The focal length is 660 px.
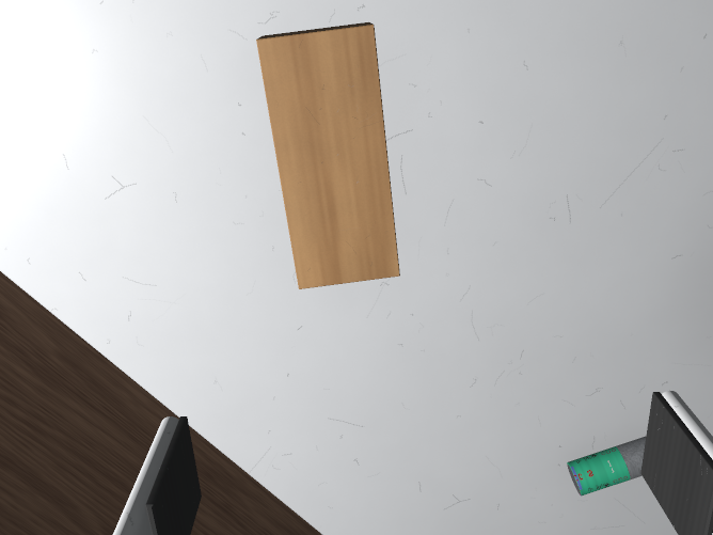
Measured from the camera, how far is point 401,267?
35.8 cm

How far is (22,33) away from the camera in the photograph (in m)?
0.304

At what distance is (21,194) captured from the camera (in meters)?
0.333

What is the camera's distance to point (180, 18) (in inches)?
12.02

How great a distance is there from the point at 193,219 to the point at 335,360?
0.113 m

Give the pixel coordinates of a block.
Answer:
[331, 153]

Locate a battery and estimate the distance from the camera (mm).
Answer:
(607, 467), 395 mm

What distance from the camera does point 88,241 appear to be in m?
0.344

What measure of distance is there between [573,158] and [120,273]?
0.808 feet

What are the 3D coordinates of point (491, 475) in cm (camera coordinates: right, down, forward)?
(8.6, 13.2, 41.5)

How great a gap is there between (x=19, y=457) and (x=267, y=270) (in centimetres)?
125.4

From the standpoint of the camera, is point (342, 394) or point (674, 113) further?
point (342, 394)

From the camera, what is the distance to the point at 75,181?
0.331 m

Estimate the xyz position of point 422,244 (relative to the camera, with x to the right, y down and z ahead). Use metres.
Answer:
(0.035, -0.013, 0.353)

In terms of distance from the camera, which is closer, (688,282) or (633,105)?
(633,105)

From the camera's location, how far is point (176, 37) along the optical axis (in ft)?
1.012

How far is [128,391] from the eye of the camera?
131.1 cm

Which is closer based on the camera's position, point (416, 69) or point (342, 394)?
point (416, 69)

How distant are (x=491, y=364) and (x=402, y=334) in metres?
0.057
